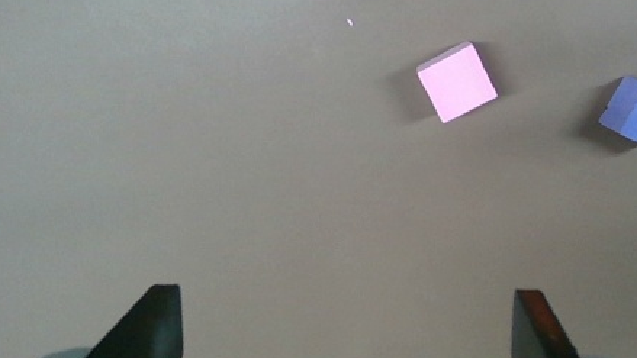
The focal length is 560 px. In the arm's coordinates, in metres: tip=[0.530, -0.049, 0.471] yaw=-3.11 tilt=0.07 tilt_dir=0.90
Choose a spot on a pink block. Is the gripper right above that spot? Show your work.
Pink block: pixel (454, 77)
Where the gripper would land: (394, 100)
Offset right in the picture ≈ 0.063 m
Offset up in the picture ≈ 0.032 m
Picture right, in the arm's axes = (cos(yaw), sin(yaw)) = (cos(-3.11), sin(-3.11)) = (-1.000, -0.032)
Picture up, in the arm's axes = (-sin(yaw), cos(yaw)) = (0.032, -1.000)
Move = offset right × picture right + offset up × picture up = 0.063 × (-1.000, -0.032) + 0.032 × (0.032, -1.000) = (-0.062, -0.034) m
New position = tip + move = (0.530, -0.049) + (-0.062, -0.034) = (0.468, -0.083) m
Distance to move = √((-0.062)² + (-0.034)²) = 0.071 m
Lined up (within 0.02 m)? 0.071 ≥ 0.02, so no
